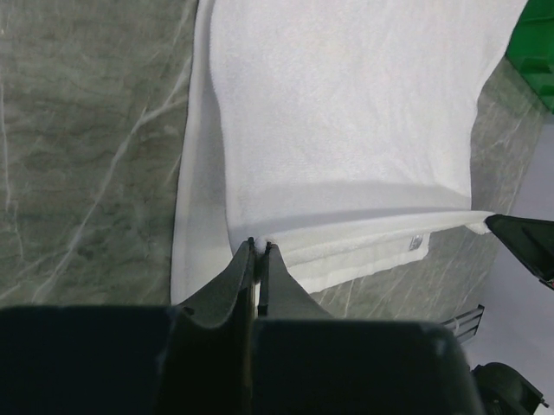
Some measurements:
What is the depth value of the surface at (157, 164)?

188 mm.

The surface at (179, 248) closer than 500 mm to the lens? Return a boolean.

True

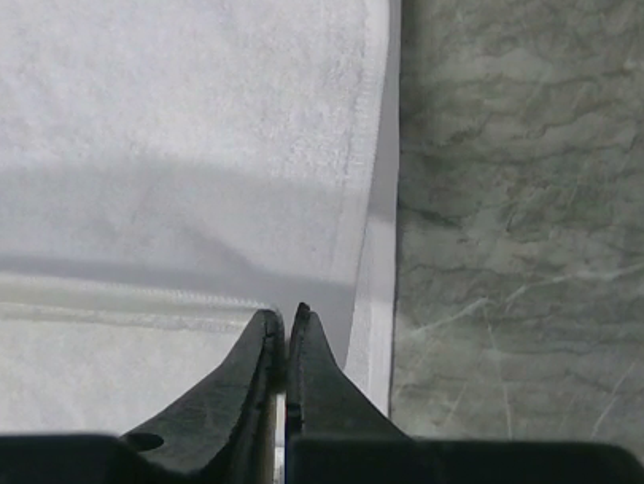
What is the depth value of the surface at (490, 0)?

216 mm.

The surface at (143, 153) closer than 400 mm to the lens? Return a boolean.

True

